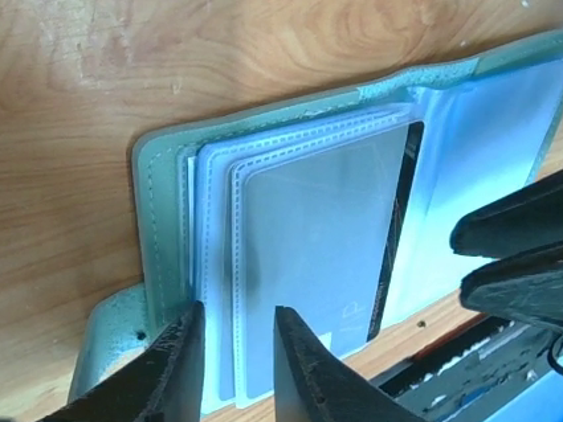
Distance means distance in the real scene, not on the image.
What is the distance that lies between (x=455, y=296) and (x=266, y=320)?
0.125m

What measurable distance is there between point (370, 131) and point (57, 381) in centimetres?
10.3

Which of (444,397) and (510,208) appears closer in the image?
(510,208)

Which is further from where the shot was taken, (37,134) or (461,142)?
(461,142)

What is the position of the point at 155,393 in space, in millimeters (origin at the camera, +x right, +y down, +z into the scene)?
(-19, 28, 86)

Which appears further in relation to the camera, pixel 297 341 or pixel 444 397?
pixel 444 397

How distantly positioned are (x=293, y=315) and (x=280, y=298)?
0.094 ft

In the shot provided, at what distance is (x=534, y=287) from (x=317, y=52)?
8.3 cm

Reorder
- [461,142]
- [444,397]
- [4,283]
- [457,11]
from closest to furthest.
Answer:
[4,283] → [457,11] → [461,142] → [444,397]

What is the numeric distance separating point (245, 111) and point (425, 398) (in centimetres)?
24.5

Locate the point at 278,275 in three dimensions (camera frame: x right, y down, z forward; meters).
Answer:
(-0.001, 0.018, 0.161)

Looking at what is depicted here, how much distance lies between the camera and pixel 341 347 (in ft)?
0.682

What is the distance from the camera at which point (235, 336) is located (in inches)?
6.42

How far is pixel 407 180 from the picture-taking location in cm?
17.9

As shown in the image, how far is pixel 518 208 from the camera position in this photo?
164 millimetres

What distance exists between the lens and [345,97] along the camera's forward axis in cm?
14.4

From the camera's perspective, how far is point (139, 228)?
12.7 centimetres

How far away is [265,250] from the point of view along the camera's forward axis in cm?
15.2

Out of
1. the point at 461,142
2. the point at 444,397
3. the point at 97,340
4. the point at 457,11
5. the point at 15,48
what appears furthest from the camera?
the point at 444,397

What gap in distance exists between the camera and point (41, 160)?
0.346 feet

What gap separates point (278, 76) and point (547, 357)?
0.351m

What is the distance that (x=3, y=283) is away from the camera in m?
0.114

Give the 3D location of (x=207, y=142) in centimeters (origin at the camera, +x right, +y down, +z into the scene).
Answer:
(-1.6, -1.5, 12.6)
